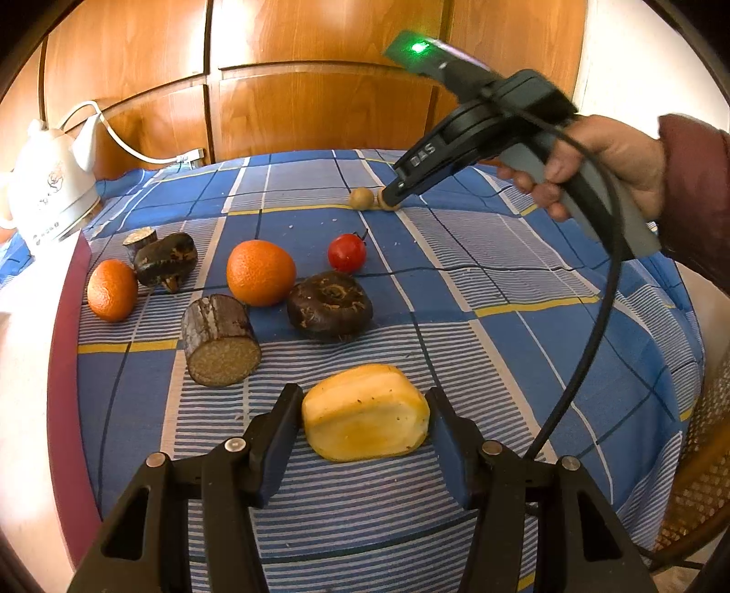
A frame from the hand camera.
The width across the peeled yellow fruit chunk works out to 1.9 inches.
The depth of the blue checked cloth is 6.5 inches.
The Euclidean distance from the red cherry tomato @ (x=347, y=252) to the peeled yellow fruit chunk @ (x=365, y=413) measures 4.4 inches.
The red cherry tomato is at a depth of 7.0 inches.
